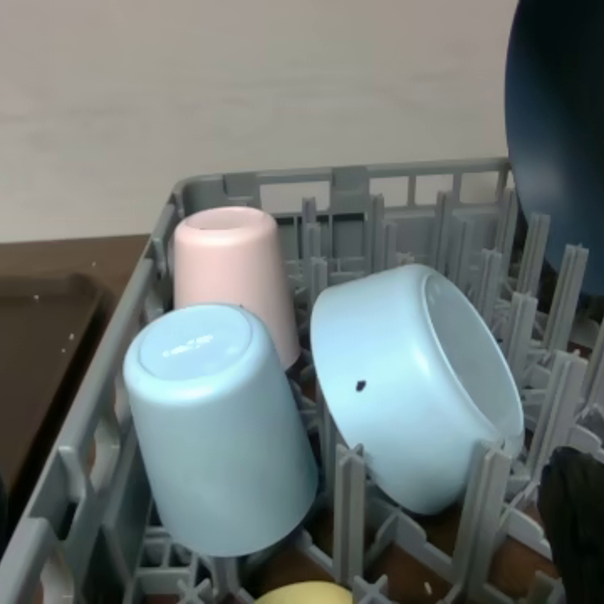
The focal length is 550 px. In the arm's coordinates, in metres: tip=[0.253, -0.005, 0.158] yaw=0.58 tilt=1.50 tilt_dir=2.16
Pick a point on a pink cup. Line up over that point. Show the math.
Pink cup: at (227, 249)
Spot straight below the gripper: below the picture
Gap right in the picture ≈ -0.023 m
Gap up in the picture ≈ 0.190 m
Picture right, in the arm's axes = (cos(yaw), sin(yaw)) = (cos(0.58), sin(0.58)) = (0.836, 0.548)
Picture up, in the arm's axes = (-sin(yaw), cos(yaw)) = (-0.548, 0.836)
Move = gap right × picture right + gap up × picture up = -0.023 × (0.836, 0.548) + 0.190 × (-0.548, 0.836) = (-0.123, 0.146) m
Target = tip + move = (0.253, -0.005) + (-0.123, 0.146) = (0.130, 0.141) m
Length of the move = √((-0.123)² + 0.146²) = 0.191 m
Lined up already (within 0.02 m)? 0.191 ≥ 0.02, so no
